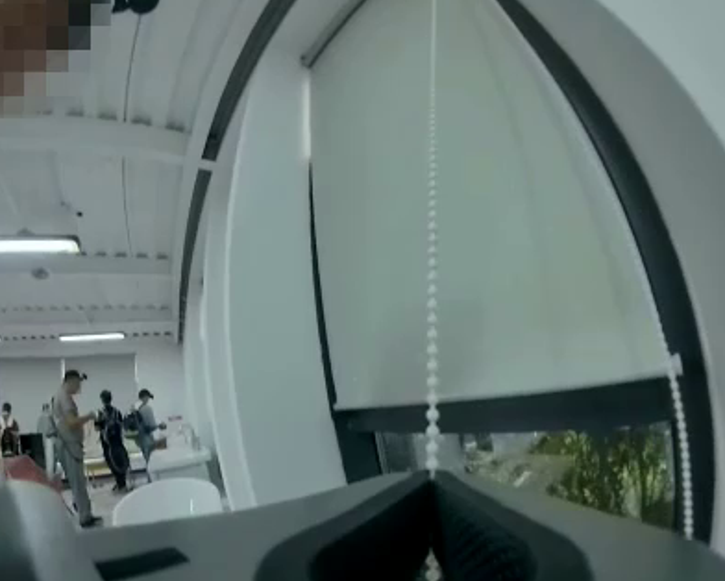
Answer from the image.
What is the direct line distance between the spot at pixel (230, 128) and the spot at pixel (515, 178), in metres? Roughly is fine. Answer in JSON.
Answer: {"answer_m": 1.78}
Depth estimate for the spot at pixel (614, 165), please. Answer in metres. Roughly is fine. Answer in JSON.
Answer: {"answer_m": 0.24}
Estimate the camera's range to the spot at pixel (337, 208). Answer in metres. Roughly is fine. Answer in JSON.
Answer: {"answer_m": 0.77}
